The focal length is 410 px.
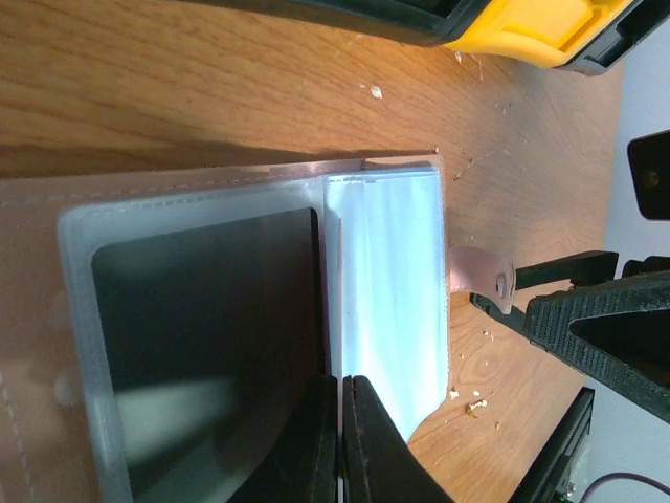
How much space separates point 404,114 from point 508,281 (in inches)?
3.22

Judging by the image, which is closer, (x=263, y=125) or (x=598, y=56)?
(x=263, y=125)

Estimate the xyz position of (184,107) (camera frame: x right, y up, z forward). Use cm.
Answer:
(-3.1, 3.0, 8.5)

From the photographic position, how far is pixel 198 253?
0.274 ft

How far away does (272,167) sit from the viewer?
0.104 m

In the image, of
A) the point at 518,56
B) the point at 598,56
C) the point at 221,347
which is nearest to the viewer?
the point at 221,347

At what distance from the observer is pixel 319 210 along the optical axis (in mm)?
107

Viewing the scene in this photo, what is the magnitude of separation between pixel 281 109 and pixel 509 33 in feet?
0.251

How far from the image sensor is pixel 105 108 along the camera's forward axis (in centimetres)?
7.3

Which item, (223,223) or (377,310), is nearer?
(223,223)

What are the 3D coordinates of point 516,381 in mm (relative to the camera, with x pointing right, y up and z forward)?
(138, -96, 303)

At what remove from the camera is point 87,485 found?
7.5 cm

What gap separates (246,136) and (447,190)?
11.1 cm

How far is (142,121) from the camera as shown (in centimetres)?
7.9

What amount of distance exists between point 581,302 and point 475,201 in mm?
77

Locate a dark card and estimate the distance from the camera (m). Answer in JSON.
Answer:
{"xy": [209, 335], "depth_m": 0.088}

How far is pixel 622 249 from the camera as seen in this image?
2.014 ft

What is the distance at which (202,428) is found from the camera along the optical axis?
89mm

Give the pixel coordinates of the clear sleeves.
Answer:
[387,293]
